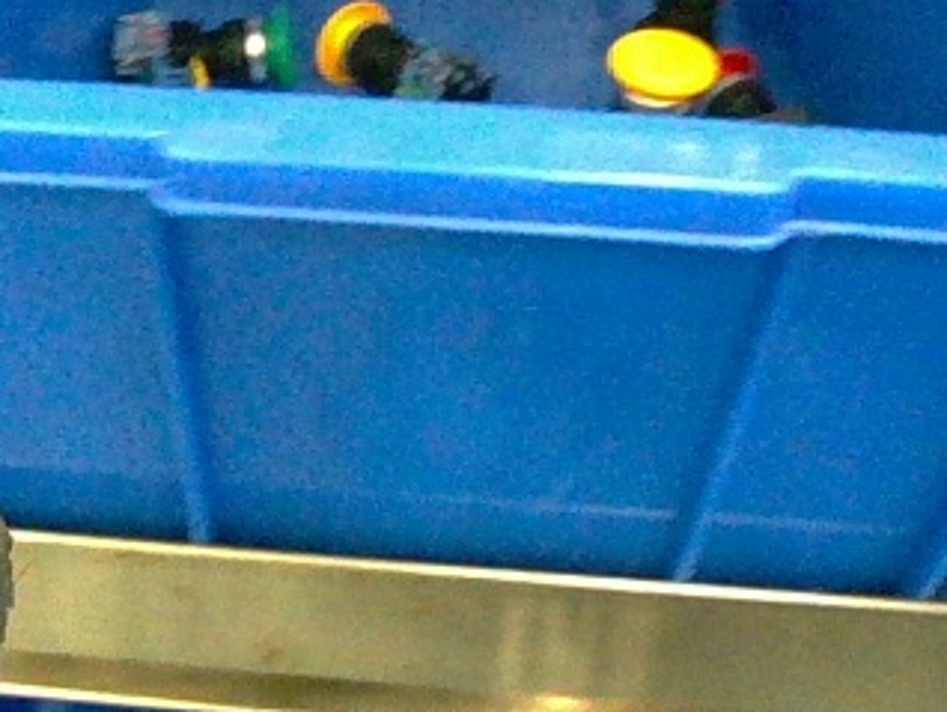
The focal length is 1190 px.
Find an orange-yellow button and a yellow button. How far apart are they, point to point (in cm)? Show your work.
Orange-yellow button: at (349, 28), depth: about 53.7 cm
Yellow button: at (662, 70), depth: about 48.9 cm
Gap across the image: about 13.2 cm
Depth gap = 53.7 - 48.9 = 4.8 cm
Distance = sqrt(gap across the image^2 + depth gap^2) = sqrt(13.2^2 + 4.8^2) = 14.0 cm
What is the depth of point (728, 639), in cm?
30.3
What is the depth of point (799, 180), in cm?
22.0
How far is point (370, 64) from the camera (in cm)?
52.5
